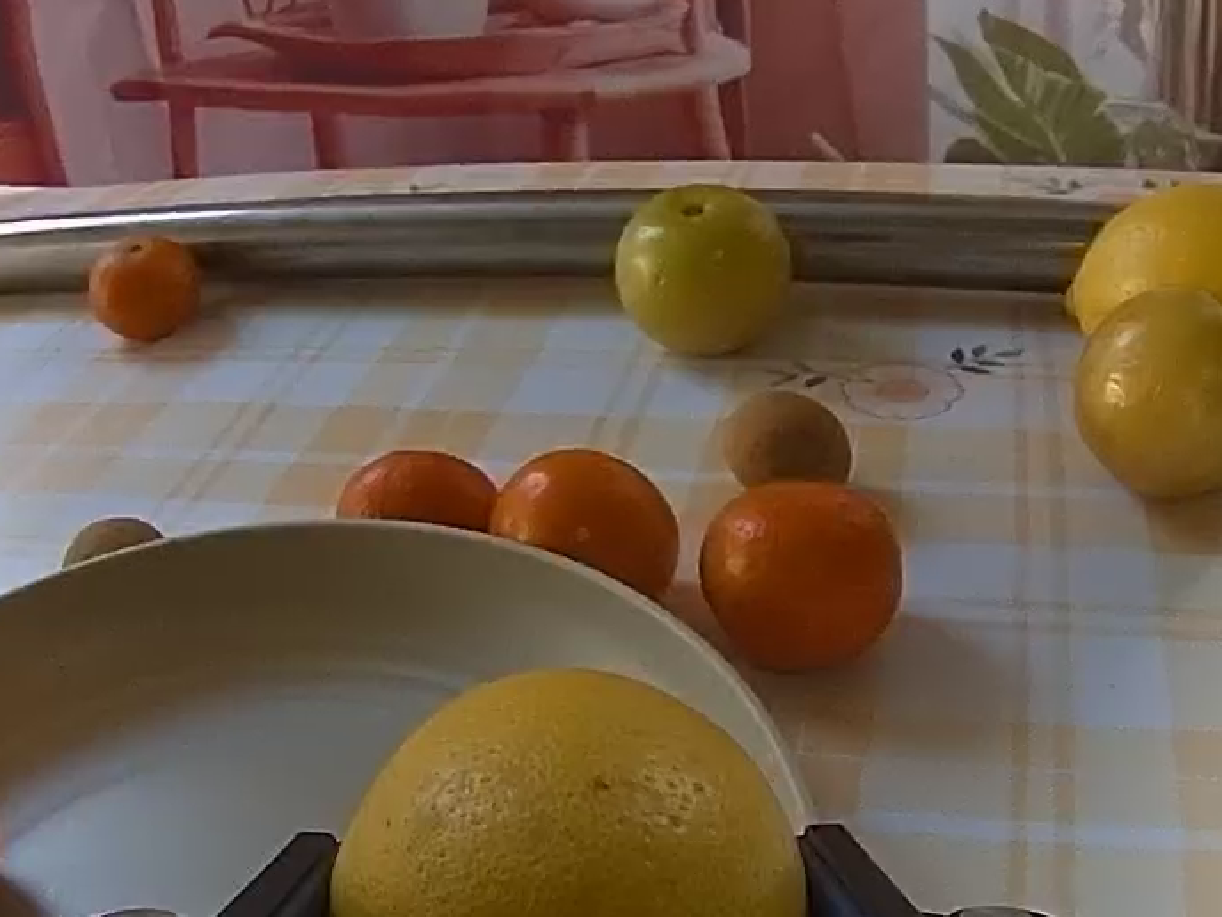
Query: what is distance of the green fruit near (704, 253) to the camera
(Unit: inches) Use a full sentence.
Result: The z-distance from the camera to the green fruit near (704, 253) is 13.4 in.
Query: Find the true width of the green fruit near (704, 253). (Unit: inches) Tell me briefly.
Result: The green fruit near (704, 253) is roughly 1.8 in across.
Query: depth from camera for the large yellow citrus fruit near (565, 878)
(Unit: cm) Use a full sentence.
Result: The estimated depth of the large yellow citrus fruit near (565, 878) from the camera is 10.9 cm.
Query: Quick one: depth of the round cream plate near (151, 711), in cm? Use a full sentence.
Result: From the viewpoint of this photo, the round cream plate near (151, 711) is 25.4 cm away.
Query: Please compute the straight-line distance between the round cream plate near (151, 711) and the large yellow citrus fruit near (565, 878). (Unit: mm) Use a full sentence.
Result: The round cream plate near (151, 711) and the large yellow citrus fruit near (565, 878) are 167 mm apart.
